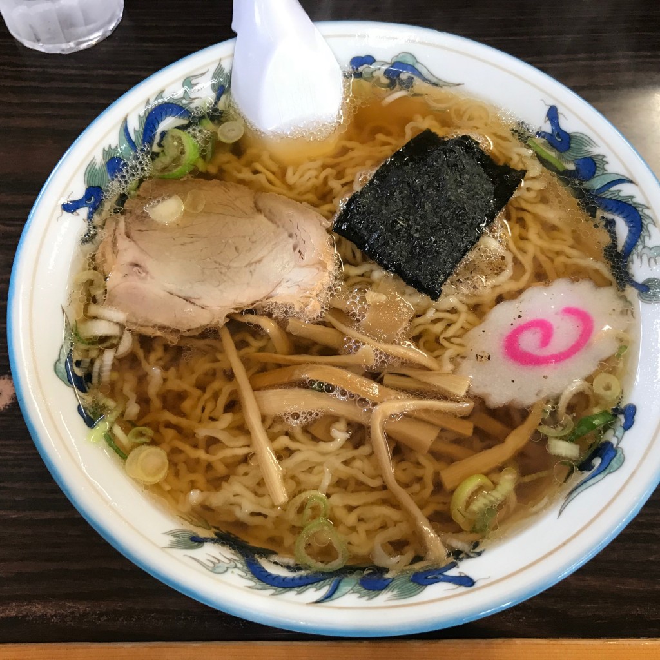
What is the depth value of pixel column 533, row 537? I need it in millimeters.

197

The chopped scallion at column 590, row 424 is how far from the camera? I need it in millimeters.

215

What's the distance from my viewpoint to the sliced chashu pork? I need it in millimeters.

242

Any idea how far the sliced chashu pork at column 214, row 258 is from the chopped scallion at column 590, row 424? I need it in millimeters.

128

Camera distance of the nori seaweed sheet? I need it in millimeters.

230

